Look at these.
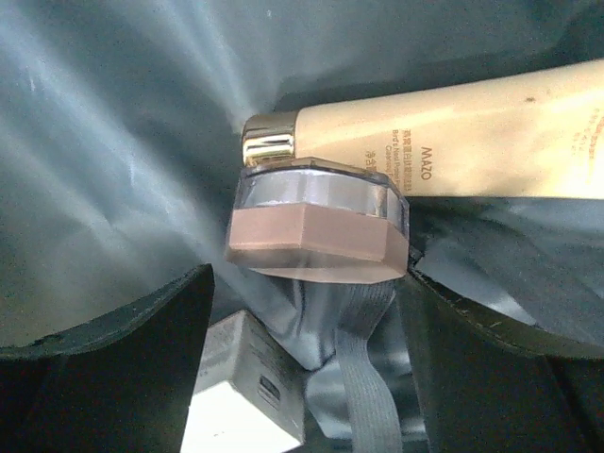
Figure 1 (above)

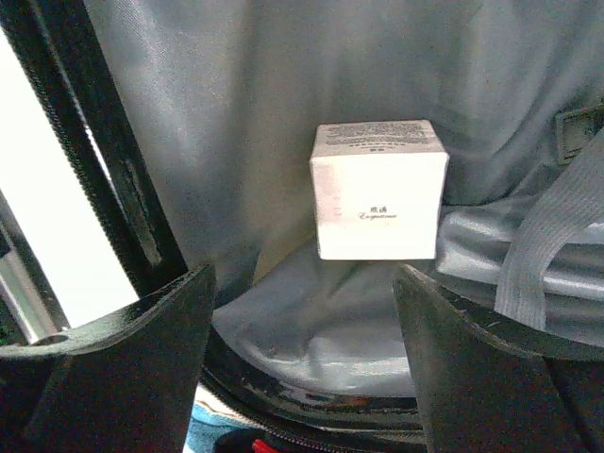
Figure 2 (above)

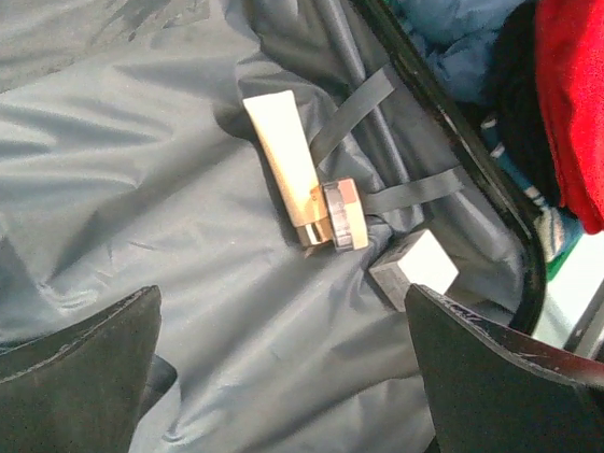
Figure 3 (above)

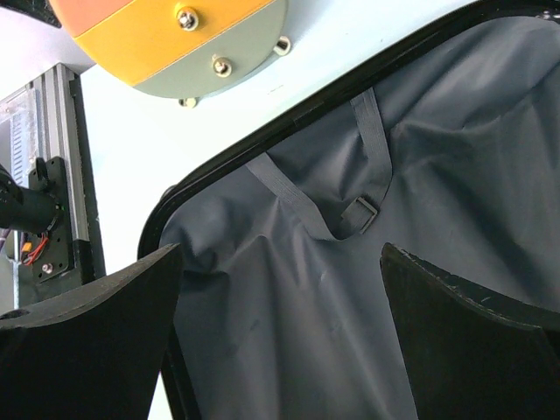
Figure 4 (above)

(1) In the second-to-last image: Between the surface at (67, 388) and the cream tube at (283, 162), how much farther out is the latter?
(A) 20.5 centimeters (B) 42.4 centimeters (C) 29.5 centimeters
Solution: C
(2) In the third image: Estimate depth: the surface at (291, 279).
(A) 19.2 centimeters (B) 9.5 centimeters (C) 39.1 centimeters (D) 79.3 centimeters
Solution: C
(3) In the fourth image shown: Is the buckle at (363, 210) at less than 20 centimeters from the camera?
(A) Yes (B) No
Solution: B
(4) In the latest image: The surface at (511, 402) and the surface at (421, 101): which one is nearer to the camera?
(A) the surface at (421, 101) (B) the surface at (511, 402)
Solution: B
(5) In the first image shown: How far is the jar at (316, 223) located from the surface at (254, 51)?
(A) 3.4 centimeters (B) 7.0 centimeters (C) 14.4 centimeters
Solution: B
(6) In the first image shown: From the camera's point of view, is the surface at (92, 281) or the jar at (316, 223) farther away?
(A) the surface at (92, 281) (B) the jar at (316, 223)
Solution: A
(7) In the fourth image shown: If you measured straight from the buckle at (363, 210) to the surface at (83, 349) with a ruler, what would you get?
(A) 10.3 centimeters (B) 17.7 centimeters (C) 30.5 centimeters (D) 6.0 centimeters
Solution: C
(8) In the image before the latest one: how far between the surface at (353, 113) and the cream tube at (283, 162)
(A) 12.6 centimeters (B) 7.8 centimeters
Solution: B
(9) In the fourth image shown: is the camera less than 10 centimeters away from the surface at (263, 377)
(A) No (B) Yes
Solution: A
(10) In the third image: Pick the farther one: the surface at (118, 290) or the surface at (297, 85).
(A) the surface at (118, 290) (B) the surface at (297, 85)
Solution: B
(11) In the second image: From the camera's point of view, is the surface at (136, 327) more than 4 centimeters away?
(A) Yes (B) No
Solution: A
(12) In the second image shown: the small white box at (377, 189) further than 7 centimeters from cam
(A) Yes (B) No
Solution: A
